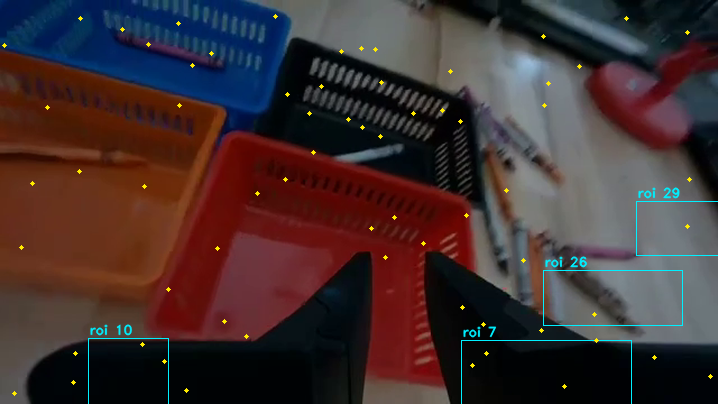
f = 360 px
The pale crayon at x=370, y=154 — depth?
~292 mm
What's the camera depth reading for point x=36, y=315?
~174 mm
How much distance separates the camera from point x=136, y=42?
~278 mm
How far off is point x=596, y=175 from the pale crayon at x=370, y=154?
~276 mm
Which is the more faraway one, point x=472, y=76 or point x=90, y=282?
Point x=472, y=76
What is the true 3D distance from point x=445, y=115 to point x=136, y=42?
~251 mm
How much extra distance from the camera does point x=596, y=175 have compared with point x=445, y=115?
~97 mm
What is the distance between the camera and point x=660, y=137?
~469 mm
